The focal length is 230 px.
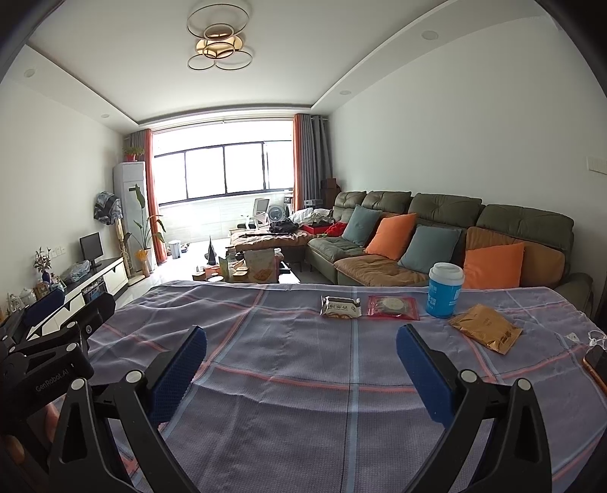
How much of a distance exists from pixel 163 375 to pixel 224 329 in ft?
0.799

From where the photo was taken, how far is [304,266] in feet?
8.158

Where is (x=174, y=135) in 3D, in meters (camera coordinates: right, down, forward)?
(-2.233, -2.218, 3.253)

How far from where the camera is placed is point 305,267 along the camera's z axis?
8.076 ft

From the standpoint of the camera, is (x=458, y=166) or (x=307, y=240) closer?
(x=458, y=166)

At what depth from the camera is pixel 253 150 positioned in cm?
437.5

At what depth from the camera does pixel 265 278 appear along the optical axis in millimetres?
1185

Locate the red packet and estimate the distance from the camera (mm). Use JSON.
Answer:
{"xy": [392, 307], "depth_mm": 325}

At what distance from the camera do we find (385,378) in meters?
0.202

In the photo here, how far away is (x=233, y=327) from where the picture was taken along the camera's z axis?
0.302 meters

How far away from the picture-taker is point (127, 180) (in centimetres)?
241.7

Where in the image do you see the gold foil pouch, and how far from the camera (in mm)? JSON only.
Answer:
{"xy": [485, 328], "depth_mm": 229}

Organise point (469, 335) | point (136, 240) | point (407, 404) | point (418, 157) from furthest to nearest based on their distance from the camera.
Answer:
point (136, 240)
point (418, 157)
point (469, 335)
point (407, 404)

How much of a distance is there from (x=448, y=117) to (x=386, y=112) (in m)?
0.917

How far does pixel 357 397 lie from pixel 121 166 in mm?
3622

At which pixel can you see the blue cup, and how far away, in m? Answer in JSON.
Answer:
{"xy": [445, 290], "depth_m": 0.279}

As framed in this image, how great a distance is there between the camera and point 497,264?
0.829 meters

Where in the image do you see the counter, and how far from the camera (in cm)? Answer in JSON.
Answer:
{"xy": [303, 379], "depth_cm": 21.2}

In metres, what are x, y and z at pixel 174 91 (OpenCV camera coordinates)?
(-1.465, -1.976, 1.867)

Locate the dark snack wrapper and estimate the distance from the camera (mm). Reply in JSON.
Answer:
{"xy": [340, 307], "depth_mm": 333}

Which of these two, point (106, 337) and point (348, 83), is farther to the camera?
point (348, 83)

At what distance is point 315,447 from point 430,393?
0.121 meters
